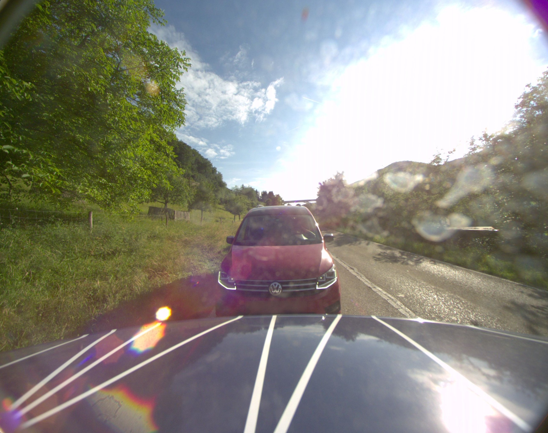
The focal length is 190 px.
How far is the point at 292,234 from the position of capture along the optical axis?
417 centimetres

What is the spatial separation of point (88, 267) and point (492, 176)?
12.6 m

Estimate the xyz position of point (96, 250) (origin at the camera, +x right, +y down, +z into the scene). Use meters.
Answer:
(-5.10, 0.91, 5.49)

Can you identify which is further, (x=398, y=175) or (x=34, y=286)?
(x=398, y=175)

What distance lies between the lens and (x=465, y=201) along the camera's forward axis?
8935 mm

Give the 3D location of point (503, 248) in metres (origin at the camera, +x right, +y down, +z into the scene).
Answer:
(7.40, 0.97, 6.22)

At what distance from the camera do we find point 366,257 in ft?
23.9

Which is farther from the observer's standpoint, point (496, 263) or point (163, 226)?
point (163, 226)

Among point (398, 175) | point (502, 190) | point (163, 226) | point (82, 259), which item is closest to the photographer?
point (82, 259)

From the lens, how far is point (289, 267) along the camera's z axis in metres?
2.59

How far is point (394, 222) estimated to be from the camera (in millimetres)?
15530

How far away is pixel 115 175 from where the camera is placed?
8.43 metres

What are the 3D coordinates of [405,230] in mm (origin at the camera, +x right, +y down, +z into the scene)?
(7673, 678, 11306)

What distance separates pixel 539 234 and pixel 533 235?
5.2 inches

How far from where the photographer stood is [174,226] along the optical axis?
12.3 m

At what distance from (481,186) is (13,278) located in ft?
43.8

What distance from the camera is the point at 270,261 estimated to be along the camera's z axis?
9.09ft

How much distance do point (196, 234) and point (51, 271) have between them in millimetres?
6552

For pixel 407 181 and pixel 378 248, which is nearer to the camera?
pixel 378 248

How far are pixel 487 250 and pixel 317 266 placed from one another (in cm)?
820

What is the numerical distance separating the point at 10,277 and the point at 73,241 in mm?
2492

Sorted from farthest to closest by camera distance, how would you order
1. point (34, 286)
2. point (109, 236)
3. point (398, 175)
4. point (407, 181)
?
point (398, 175) → point (407, 181) → point (109, 236) → point (34, 286)

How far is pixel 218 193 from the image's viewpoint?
6327 centimetres
